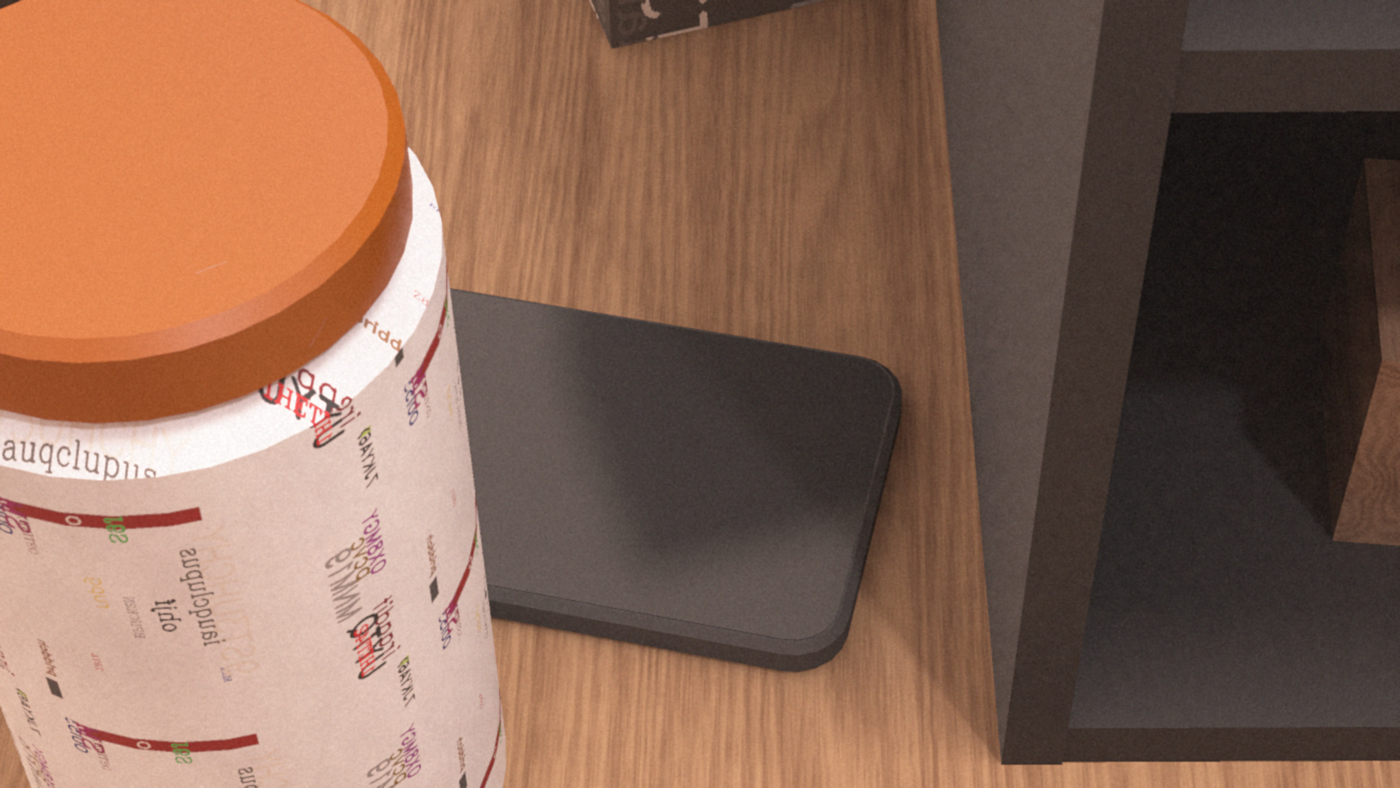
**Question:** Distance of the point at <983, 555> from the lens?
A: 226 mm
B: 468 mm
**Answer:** B

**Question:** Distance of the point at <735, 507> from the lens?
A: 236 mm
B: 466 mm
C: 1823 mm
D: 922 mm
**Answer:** B

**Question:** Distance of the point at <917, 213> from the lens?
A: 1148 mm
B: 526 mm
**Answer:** B

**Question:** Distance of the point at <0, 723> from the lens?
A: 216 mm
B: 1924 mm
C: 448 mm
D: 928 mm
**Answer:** C

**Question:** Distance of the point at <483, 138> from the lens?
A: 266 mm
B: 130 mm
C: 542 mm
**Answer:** C

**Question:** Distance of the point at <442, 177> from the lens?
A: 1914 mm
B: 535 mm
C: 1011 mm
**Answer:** B

